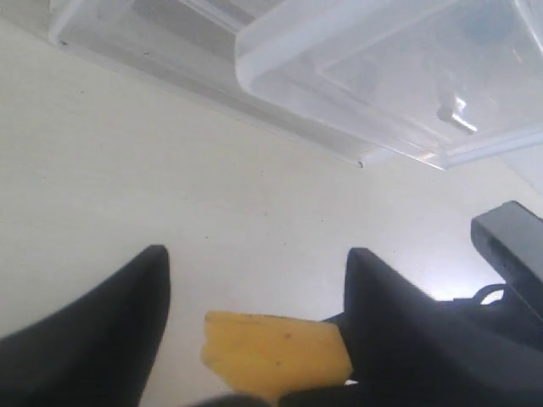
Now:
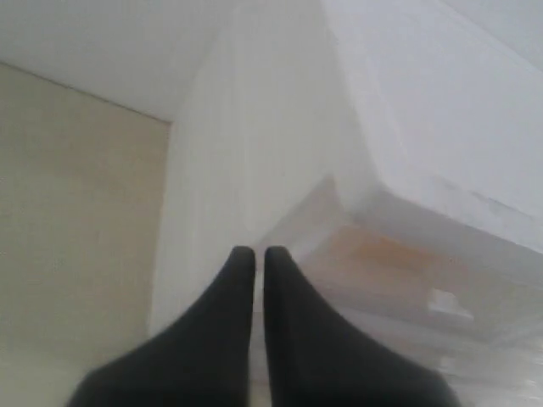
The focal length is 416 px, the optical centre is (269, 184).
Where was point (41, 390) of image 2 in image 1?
out of view
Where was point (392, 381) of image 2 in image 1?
on the gripper
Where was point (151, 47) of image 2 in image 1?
out of view
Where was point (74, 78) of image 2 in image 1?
out of view
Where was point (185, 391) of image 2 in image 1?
on the gripper
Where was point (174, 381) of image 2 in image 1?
on the gripper
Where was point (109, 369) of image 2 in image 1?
on the gripper
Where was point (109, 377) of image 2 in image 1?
on the gripper
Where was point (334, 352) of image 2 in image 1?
on the gripper
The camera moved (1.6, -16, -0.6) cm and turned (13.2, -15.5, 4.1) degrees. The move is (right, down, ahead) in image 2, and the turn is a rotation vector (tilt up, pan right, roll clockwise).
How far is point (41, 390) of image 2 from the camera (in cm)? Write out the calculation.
Same point in image 1: out of view, so can't triangulate
Estimated depth ≈ 26.6 cm
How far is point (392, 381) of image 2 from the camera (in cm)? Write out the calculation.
Same point in image 1: it moves with the camera, so can't triangulate
Estimated depth ≈ 5.5 cm
